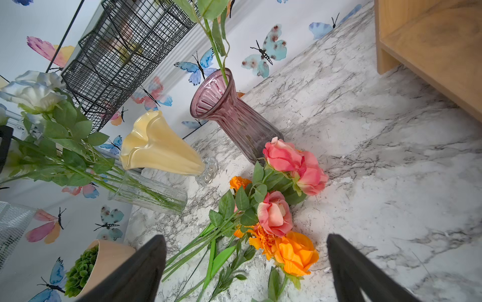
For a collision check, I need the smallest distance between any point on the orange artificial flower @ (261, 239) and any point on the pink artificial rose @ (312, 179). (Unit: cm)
9 centimetres.

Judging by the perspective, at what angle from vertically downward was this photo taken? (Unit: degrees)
47°.

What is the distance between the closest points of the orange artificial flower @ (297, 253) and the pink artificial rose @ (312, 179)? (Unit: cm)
7 centimetres.

